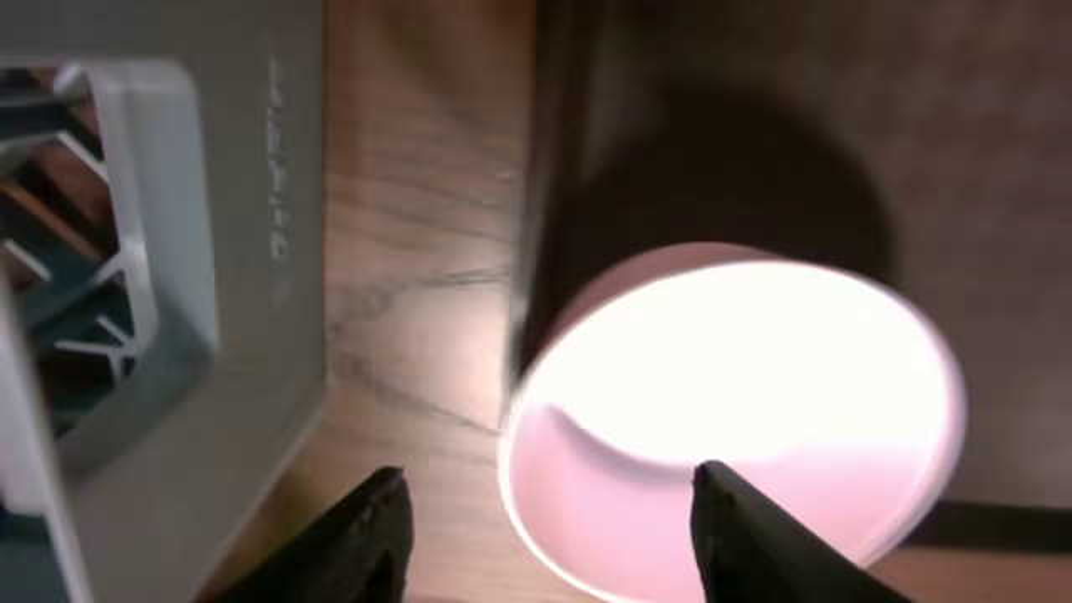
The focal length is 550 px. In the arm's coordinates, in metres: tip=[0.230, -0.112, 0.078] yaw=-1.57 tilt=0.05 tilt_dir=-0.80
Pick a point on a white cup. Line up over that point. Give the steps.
White cup: at (731, 354)
Where the gripper would land: (528, 365)
Error right in the picture ≈ 0.068 m
Error up in the picture ≈ -0.019 m (as if seen from straight overhead; perspective puts the point's pixel above the landing spot)
Picture right, in the arm's axes = (cos(yaw), sin(yaw)) = (cos(-1.57), sin(-1.57)) = (0.001, -1.000)
Picture up, in the arm's axes = (-sin(yaw), cos(yaw)) = (1.000, 0.001)
Move = error right * picture right + error up * picture up = 0.068 * (0.001, -1.000) + (-0.019) * (1.000, 0.001) = (-0.019, -0.068) m
Target = tip + move = (0.230, -0.112) + (-0.019, -0.068) = (0.211, -0.180) m
Distance to move = sqrt((-0.019)^2 + (-0.068)^2) = 0.071 m
Already lined up (within 0.02 m)? 0.071 >= 0.02, so no
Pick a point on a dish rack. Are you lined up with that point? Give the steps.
Dish rack: at (161, 295)
Where the gripper would land: (528, 365)
Error right in the picture ≈ -0.073 m
Error up in the picture ≈ 0.026 m
Picture right, in the arm's axes = (cos(yaw), sin(yaw)) = (cos(-1.57), sin(-1.57)) = (0.001, -1.000)
Picture up, in the arm's axes = (-sin(yaw), cos(yaw)) = (1.000, 0.001)
Move = error right * picture right + error up * picture up = -0.073 * (0.001, -1.000) + 0.026 * (1.000, 0.001) = (0.026, 0.073) m
Target = tip + move = (0.230, -0.112) + (0.026, 0.073) = (0.256, -0.039) m
Distance to move = sqrt(0.026^2 + 0.073^2) = 0.077 m
Lined up (within 0.02 m)? 0.077 >= 0.02, so no
